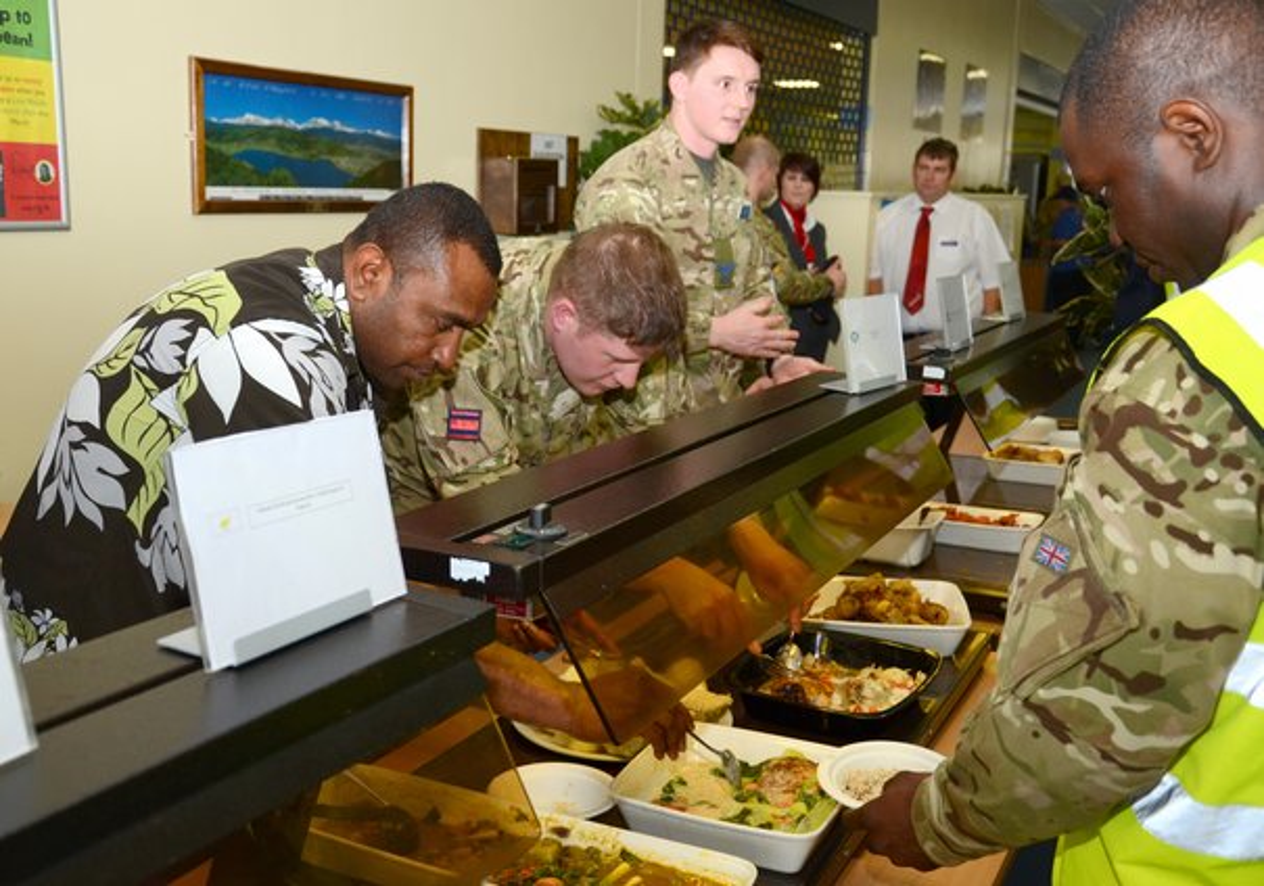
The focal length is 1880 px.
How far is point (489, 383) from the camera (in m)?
3.026
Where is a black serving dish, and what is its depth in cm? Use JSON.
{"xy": [845, 657], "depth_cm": 302.2}
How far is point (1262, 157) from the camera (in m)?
1.915
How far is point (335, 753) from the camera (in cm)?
175.3
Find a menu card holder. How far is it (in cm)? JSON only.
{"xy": [283, 535], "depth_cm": 174.3}
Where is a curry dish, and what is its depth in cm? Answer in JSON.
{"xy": [884, 602], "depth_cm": 319.0}
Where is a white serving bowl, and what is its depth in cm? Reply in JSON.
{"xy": [711, 830], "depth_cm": 241.2}
